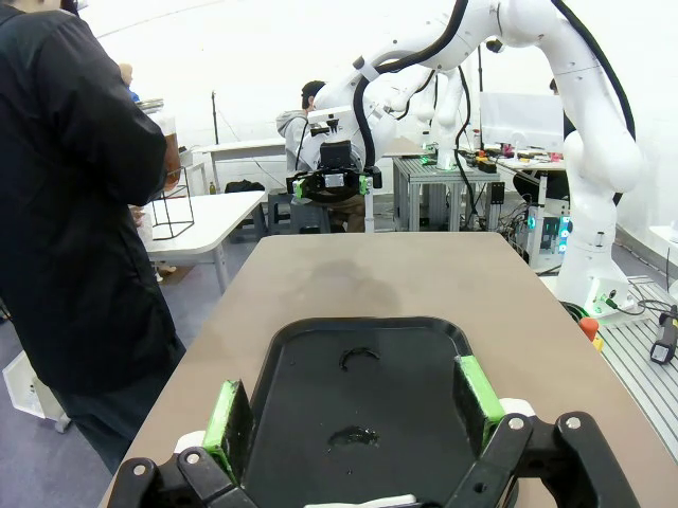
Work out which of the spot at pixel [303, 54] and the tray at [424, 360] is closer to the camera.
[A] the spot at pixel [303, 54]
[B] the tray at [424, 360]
B
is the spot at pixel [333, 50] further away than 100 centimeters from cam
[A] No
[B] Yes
B
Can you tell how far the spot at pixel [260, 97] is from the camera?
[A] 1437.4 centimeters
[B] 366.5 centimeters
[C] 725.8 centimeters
B
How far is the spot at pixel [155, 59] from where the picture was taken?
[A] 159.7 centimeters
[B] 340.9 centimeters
B
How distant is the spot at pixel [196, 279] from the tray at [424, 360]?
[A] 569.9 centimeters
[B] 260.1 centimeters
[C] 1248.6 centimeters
B
